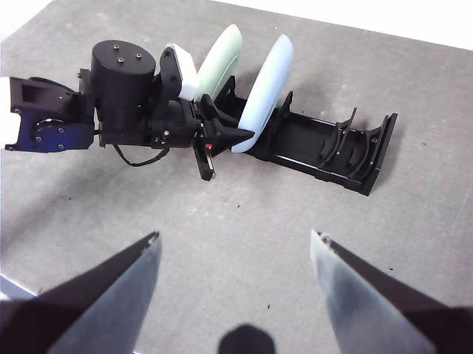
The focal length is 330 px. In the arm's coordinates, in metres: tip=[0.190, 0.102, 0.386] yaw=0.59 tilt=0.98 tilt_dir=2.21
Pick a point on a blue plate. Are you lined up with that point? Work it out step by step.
Blue plate: at (262, 88)
Going straight down, the gripper lands at: (254, 347)
Error right in the image ≈ 0.016 m
Error up in the image ≈ 0.296 m
Image right, in the arm's axes = (cos(yaw), sin(yaw)) = (cos(0.59), sin(0.59)) = (0.831, 0.556)
Image up, in the arm's axes = (-sin(yaw), cos(yaw)) = (-0.556, 0.831)
Move = error right × image right + error up × image up = 0.016 × (0.831, 0.556) + 0.296 × (-0.556, 0.831) = (-0.151, 0.255) m
Goal = tip + move = (0.190, 0.102) + (-0.151, 0.255) = (0.039, 0.357) m
Length of the move = √((-0.151)² + 0.255²) = 0.296 m
Lined up (within 0.02 m)? 0.296 ≥ 0.02, so no
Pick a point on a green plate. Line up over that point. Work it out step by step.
Green plate: at (220, 62)
Going straight down, the gripper lands at: (254, 347)
Error right in the image ≈ -0.046 m
Error up in the image ≈ 0.373 m
Image right, in the arm's axes = (cos(yaw), sin(yaw)) = (cos(0.59), sin(0.59)) = (0.831, 0.556)
Image up, in the arm's axes = (-sin(yaw), cos(yaw)) = (-0.556, 0.831)
Move = error right × image right + error up × image up = -0.046 × (0.831, 0.556) + 0.373 × (-0.556, 0.831) = (-0.246, 0.284) m
Goal = tip + move = (0.190, 0.102) + (-0.246, 0.284) = (-0.056, 0.386) m
Length of the move = √((-0.246)² + 0.284²) = 0.376 m
Lined up before the move (within 0.02 m)? 0.376 ≥ 0.02, so no
